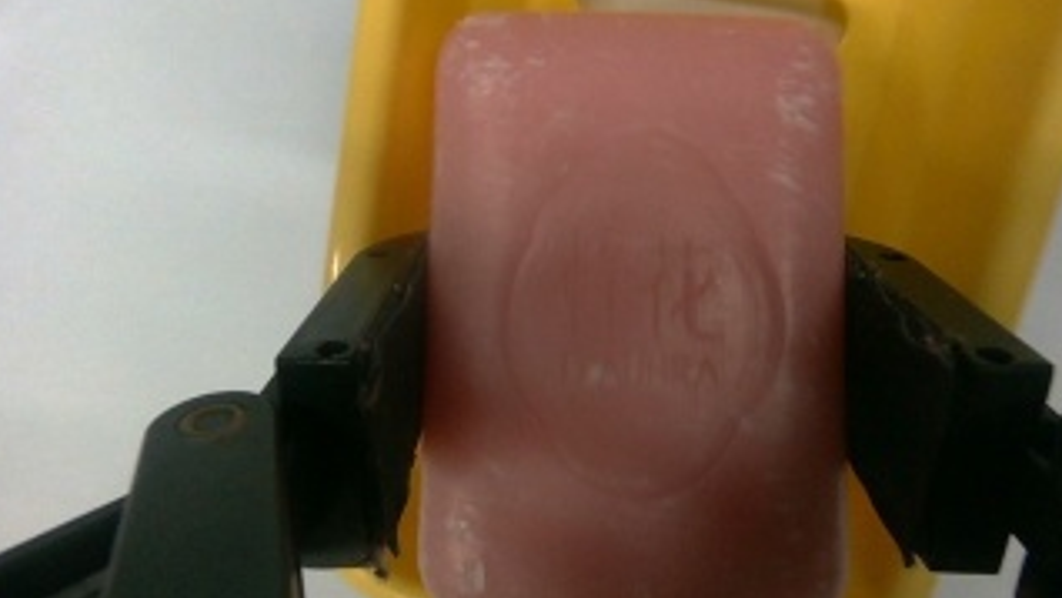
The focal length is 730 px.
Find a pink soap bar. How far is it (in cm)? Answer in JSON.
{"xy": [636, 439], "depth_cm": 8.0}
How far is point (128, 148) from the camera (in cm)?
14.1
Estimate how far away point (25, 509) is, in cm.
16.1
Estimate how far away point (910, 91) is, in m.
0.108
